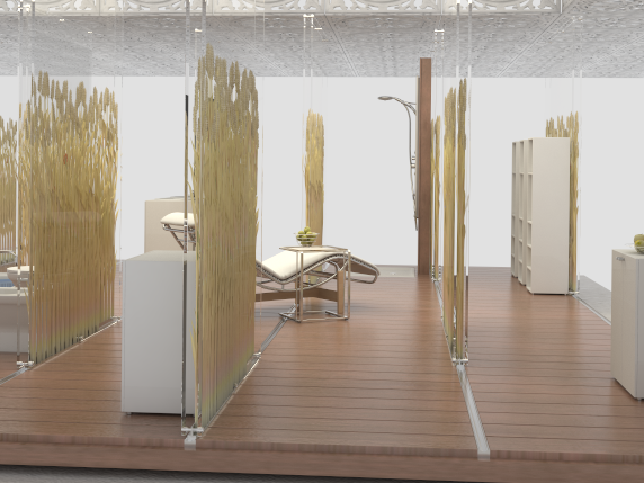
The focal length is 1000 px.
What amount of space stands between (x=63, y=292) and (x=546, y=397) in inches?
118

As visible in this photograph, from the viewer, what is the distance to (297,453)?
4.29 m

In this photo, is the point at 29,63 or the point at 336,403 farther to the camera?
the point at 29,63

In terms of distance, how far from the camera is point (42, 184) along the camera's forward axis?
5835 mm

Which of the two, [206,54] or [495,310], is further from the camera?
[495,310]

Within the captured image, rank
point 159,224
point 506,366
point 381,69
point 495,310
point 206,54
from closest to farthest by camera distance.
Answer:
point 206,54
point 506,366
point 495,310
point 159,224
point 381,69

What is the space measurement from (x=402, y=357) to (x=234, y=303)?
4.94 feet

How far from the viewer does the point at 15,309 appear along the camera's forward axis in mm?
6241

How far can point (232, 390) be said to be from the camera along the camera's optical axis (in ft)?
16.9

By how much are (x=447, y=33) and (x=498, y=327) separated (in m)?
2.21

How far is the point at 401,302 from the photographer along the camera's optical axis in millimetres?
8801

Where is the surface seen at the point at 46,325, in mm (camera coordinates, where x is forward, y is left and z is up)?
(5994, 1640, -500)

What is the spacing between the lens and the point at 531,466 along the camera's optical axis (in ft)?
13.8

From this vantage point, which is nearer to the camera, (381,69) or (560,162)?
(560,162)

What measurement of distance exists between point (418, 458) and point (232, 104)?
1.94 metres

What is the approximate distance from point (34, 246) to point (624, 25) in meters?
7.77

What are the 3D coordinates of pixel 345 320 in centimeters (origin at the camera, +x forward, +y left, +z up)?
(774, -18, -60)

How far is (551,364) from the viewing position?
240 inches

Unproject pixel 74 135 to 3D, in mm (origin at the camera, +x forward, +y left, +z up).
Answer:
(6379, 1588, 680)

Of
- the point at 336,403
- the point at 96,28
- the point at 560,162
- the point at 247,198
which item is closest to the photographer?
the point at 336,403

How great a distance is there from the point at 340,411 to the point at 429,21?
272 inches

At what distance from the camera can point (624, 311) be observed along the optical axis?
539 centimetres

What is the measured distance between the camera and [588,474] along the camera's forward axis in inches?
164
